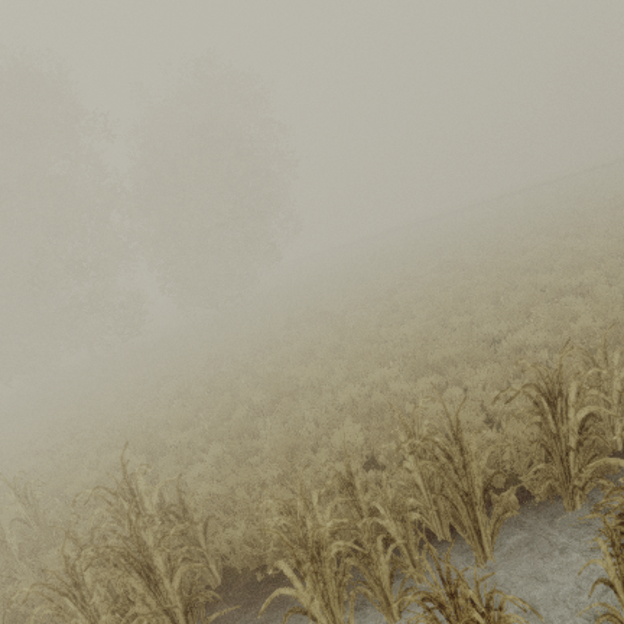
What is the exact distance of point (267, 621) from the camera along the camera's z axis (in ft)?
16.1

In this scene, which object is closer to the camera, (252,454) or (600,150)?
(252,454)

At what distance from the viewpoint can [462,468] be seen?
434 centimetres

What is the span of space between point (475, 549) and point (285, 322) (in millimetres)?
15426

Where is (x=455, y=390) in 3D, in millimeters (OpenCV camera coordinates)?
(2521, 1399, 7928)

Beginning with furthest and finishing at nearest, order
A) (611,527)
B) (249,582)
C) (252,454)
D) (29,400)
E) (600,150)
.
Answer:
(600,150) > (29,400) > (252,454) > (249,582) > (611,527)

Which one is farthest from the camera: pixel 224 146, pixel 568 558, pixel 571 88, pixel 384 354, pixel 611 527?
pixel 571 88

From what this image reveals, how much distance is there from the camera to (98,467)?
10.3 meters

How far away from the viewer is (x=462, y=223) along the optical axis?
3422 cm

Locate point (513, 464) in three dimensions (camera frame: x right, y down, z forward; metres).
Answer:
(2.59, 1.97, 5.74)

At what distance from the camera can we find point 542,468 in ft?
15.4

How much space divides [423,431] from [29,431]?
16.6 m

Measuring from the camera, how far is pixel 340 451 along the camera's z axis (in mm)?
7521

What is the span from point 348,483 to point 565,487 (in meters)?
2.32

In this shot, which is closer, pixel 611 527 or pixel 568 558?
pixel 611 527

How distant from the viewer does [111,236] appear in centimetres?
2700

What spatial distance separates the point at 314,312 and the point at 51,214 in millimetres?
15394

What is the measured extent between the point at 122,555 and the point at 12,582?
13.1ft

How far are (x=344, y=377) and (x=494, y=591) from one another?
747cm

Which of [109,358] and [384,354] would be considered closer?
[384,354]
